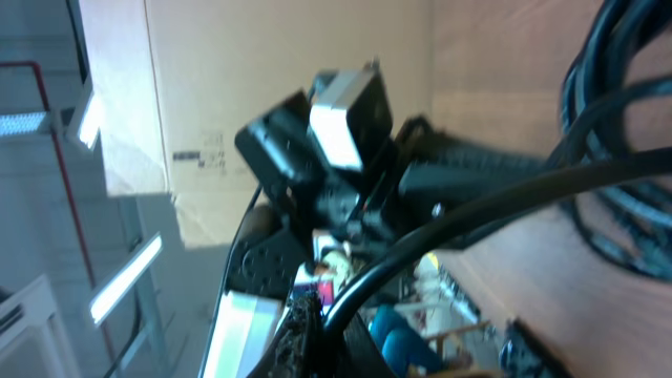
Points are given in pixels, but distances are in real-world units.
Input: Calculate the distance from the spot at pixel (x=51, y=29) to the spot at pixel (x=521, y=34).
Output: 322 cm
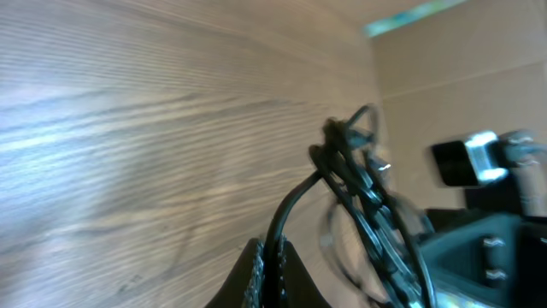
Input: Calculate the distance from the spot at pixel (x=81, y=231) to the spot at pixel (x=458, y=99).
Output: 94 cm
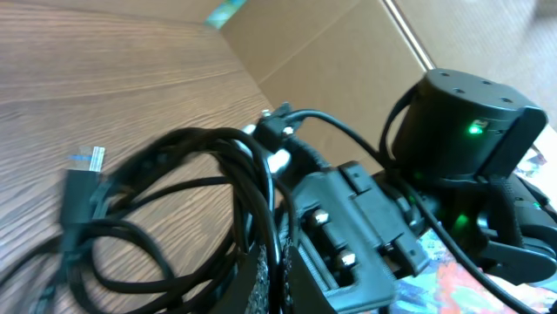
Input: Calculate the distance from the spot at pixel (x=236, y=295) to the spot at pixel (x=38, y=171).
Output: 38 cm
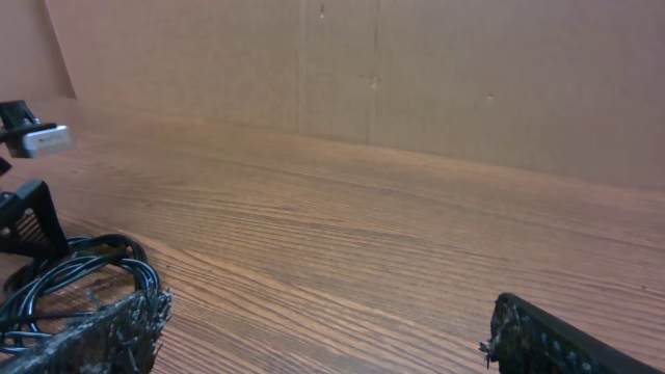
Input: Calculate the distance from the spot at pixel (x=369, y=248) to the spot at pixel (x=282, y=336).
Output: 14 cm
